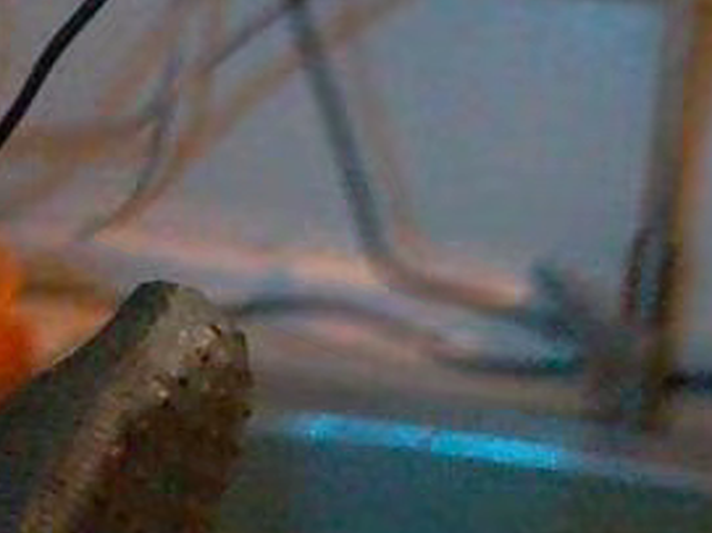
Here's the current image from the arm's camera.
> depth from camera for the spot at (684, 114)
Close to 46.7cm.
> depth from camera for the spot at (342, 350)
Close to 54.5cm.
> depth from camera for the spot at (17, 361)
Close to 44.5cm.
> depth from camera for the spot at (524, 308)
Close to 51.8cm.
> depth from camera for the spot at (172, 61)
Close to 54.4cm.
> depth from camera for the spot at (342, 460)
Close to 46.8cm.
